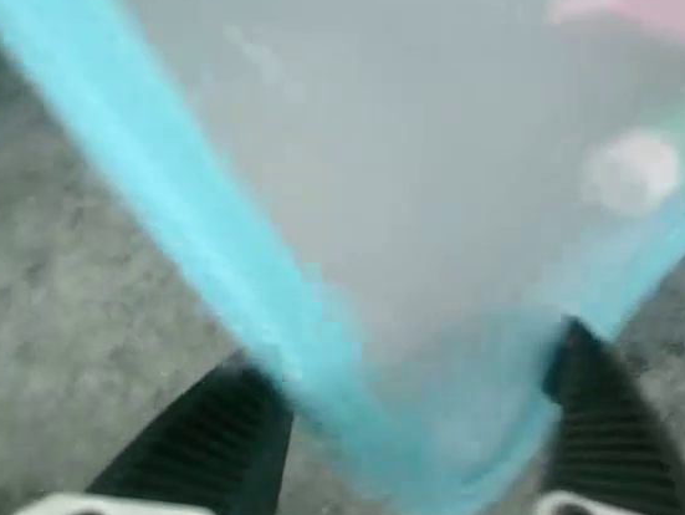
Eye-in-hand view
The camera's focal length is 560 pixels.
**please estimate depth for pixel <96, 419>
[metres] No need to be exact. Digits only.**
0.19

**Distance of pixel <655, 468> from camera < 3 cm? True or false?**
false

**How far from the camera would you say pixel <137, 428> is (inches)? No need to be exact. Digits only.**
8

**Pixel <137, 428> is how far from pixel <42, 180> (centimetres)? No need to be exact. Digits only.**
9

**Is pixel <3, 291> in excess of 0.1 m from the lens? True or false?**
true

